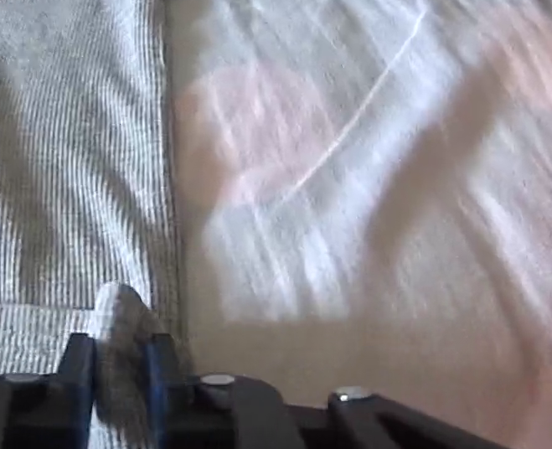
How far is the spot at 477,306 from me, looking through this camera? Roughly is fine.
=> 19 centimeters
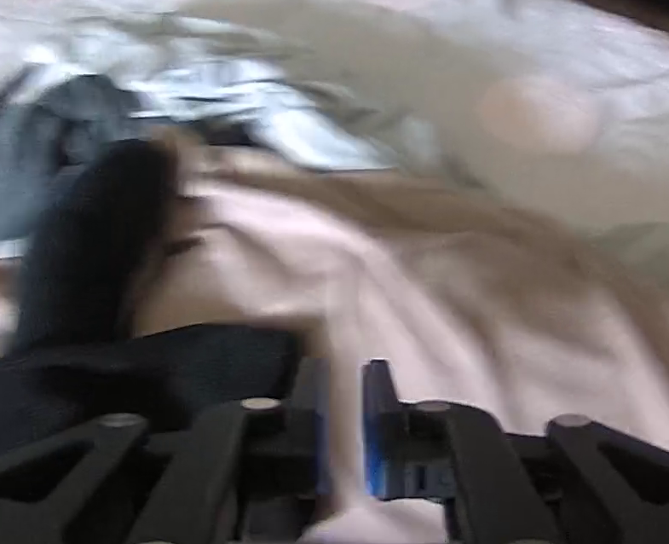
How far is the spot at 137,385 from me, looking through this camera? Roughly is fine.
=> 23 centimeters
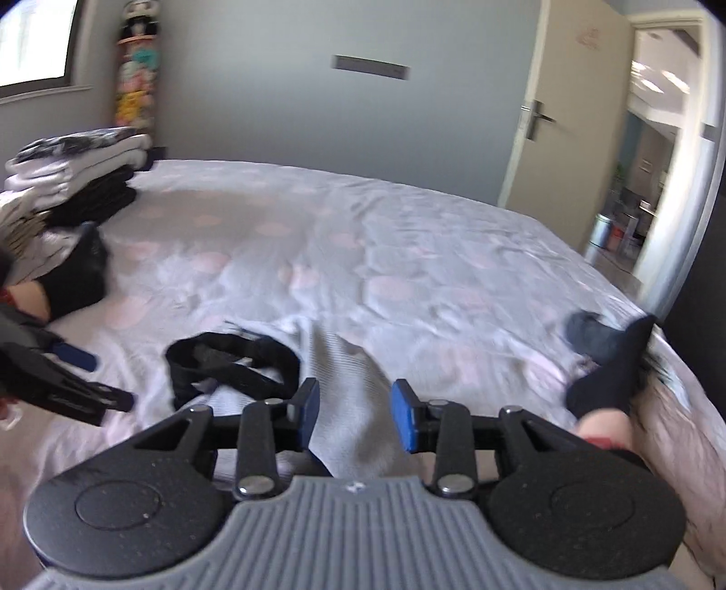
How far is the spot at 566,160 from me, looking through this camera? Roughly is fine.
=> 170 centimeters
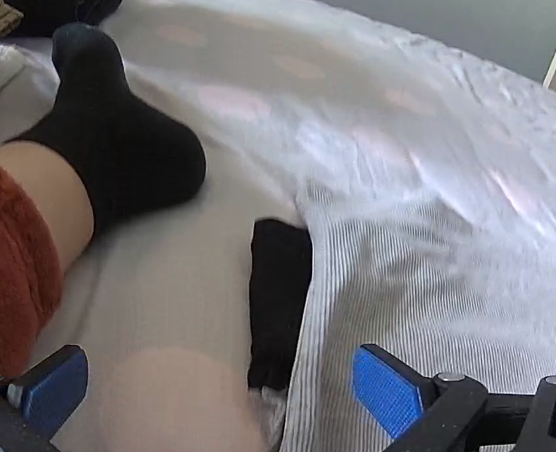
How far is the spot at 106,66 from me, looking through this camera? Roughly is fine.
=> 33 centimeters
